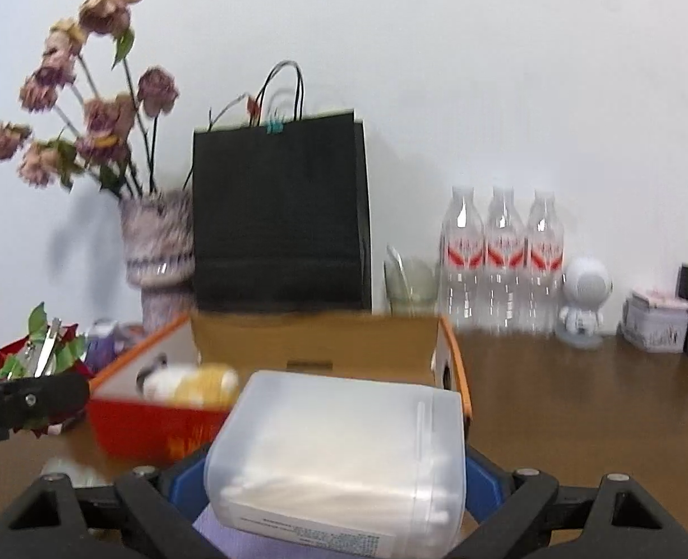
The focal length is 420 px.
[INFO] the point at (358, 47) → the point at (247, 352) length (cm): 49.8
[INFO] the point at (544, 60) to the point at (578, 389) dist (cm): 50.2
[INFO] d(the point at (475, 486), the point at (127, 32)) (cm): 56.2
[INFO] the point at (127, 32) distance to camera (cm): 39.8
